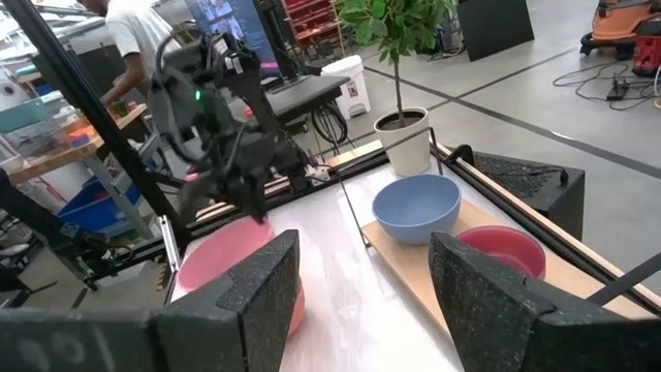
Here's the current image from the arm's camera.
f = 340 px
camera distance difference the surface at [145, 128] vs the surface at [589, 138] ... 0.86 meters
the surface at [545, 148] vs the surface at [27, 21] closest ... the surface at [27, 21]
more distant of the surface at [565, 39] / the surface at [454, 228] ... the surface at [565, 39]
distance camera to the surface at [523, 162] ... 1.21 meters
point-to-point distance the surface at [454, 228]–the surface at [589, 138] ... 2.25 meters
